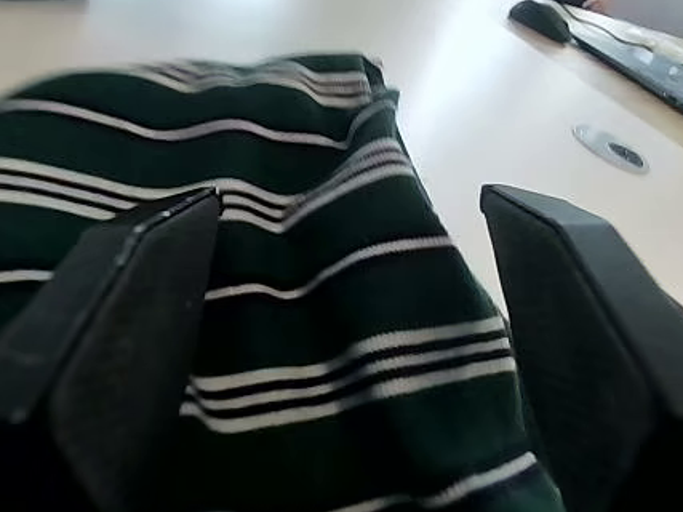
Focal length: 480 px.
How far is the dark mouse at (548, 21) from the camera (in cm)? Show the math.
True size ~ 8.3 cm
Endpoints: (515, 5), (570, 32)
Size in the image = sqrt((570 - 515)**2 + (32 - 5)**2) = 61 px
Distance = focal length * true size / size in the image = 480 * 8.3 / 61 = 65.3 cm
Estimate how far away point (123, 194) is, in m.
0.12
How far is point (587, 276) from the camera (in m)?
0.06
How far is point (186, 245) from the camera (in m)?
0.08
